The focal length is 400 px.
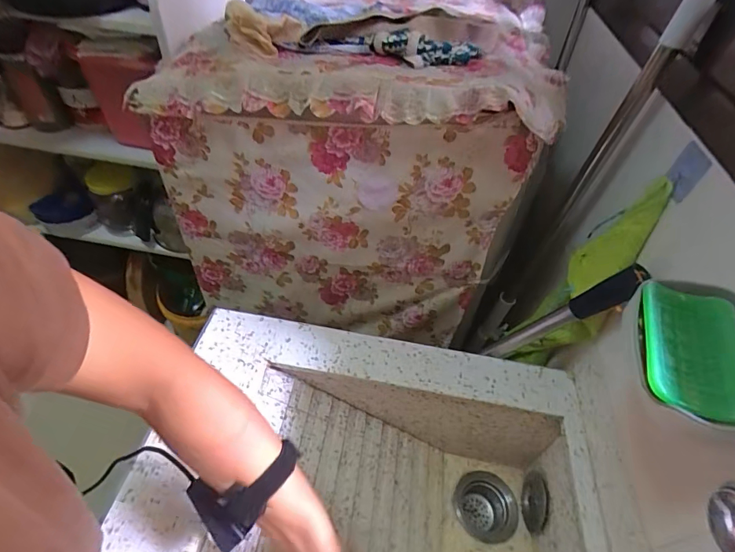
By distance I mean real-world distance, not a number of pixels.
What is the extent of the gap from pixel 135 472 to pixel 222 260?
15.06 inches

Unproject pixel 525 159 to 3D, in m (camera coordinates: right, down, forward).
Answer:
(0.206, -0.153, 0.528)

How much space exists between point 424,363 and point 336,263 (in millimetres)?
231

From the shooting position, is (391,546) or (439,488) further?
(439,488)

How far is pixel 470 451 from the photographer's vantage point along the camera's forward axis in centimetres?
71.5

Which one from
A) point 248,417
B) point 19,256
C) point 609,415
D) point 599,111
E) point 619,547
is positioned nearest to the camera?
point 19,256

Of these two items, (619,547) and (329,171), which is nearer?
(619,547)

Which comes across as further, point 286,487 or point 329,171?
point 329,171

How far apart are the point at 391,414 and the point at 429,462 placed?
12.3cm

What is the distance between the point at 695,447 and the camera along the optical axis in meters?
0.380

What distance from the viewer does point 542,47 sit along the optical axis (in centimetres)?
69.2

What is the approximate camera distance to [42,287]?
238mm

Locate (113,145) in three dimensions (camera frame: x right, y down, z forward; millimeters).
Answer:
(-575, -296, 915)

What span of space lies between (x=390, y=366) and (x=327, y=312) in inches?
9.34

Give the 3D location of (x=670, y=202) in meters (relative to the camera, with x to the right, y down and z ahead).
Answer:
(0.349, -0.084, 0.465)

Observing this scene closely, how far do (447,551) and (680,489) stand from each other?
369 millimetres

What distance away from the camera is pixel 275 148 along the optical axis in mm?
571

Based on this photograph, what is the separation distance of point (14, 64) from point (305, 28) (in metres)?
0.610

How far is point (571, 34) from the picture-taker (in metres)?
0.838

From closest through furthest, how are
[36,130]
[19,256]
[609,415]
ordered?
[19,256] → [609,415] → [36,130]

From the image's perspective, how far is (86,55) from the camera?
73.4 centimetres

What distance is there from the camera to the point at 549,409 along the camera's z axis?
1.888 ft

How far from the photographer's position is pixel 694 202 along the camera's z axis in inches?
17.49
